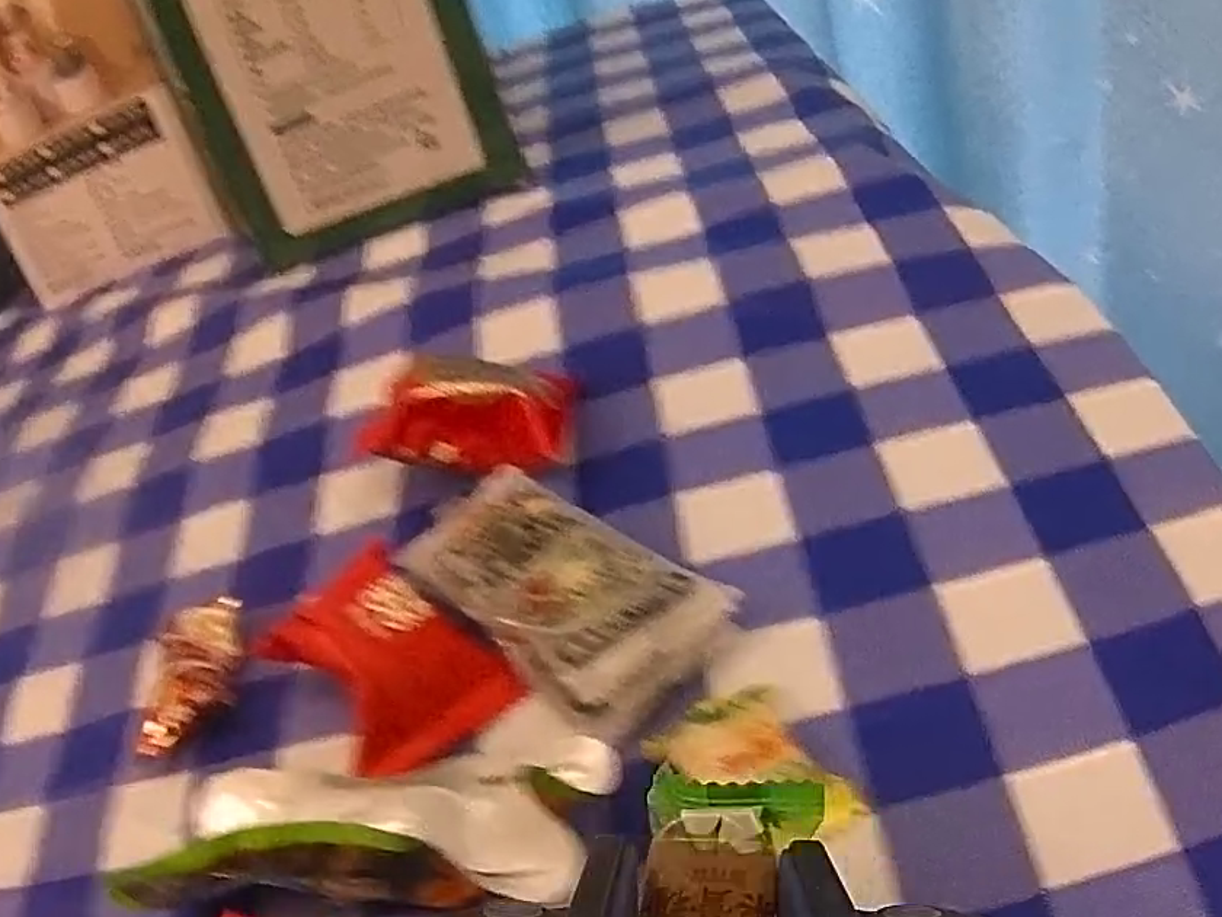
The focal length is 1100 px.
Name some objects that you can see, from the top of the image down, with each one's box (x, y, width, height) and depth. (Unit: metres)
- red candy packet: [356, 357, 222, 118], 0.307 m
- clear plastic snack packet: [396, 469, 342, 272], 0.244 m
- red candy packet: [252, 540, 275, 237], 0.253 m
- brown wrapped candy: [135, 597, 109, 160], 0.279 m

